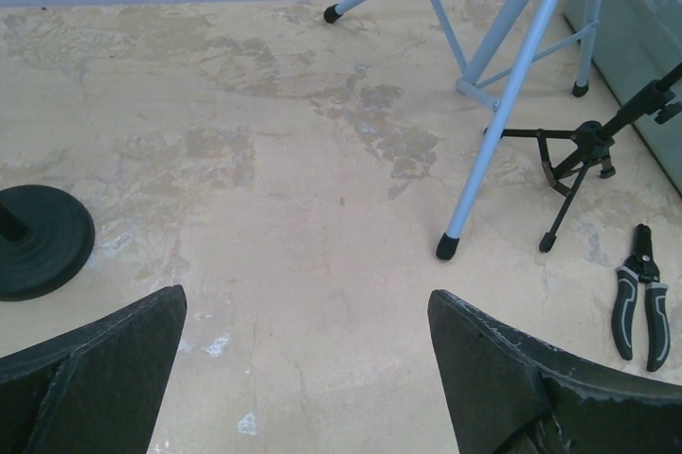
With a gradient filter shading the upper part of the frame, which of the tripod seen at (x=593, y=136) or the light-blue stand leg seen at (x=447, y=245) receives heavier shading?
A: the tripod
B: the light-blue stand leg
A
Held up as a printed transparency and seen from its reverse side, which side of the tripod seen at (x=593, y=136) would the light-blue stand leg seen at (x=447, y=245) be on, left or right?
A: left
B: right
B
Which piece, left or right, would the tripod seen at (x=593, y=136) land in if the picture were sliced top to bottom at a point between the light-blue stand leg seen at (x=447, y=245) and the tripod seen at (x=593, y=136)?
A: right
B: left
A
